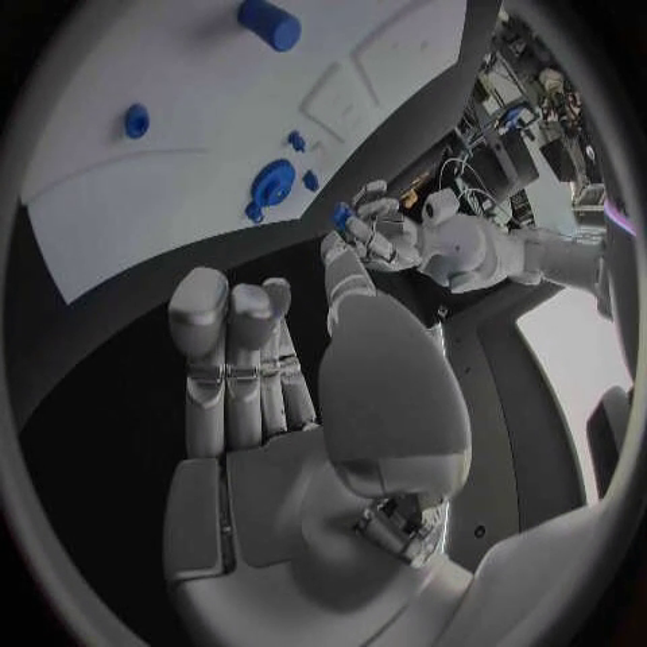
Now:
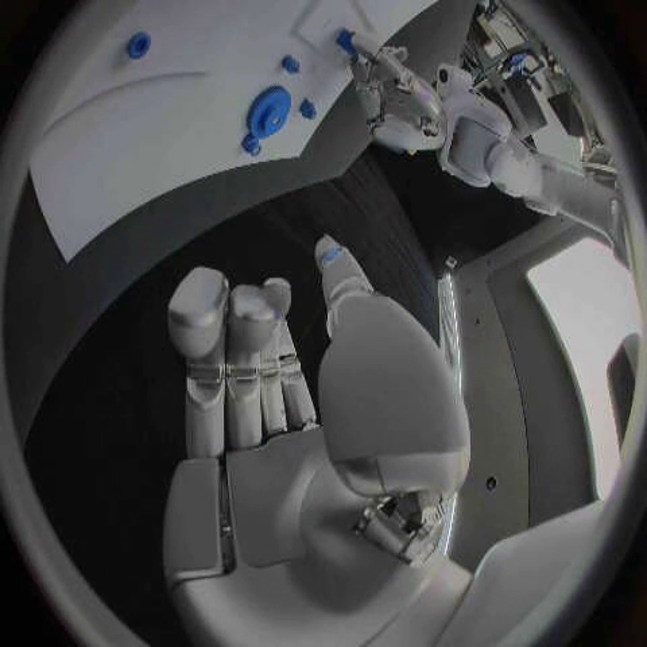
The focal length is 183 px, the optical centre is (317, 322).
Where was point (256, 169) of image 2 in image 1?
[258, 230]
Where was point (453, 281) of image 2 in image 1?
[444, 329]
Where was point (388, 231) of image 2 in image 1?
[382, 281]
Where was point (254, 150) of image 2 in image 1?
[256, 217]
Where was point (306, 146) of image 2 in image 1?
[306, 210]
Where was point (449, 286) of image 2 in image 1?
[440, 334]
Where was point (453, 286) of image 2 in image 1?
[444, 335]
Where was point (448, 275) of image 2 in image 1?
[438, 324]
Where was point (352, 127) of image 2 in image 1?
[352, 190]
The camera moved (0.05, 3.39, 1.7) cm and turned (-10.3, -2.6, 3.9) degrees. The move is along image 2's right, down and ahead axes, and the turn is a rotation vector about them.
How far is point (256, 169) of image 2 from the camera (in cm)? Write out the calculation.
Same point in image 1: (258, 230)
Lens distortion: too large to triangulate
Depth by eye ≈ 26.2 cm
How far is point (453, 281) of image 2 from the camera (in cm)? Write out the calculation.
Same point in image 1: (444, 329)
Lens distortion: too large to triangulate
Depth by eye ≈ 227.5 cm
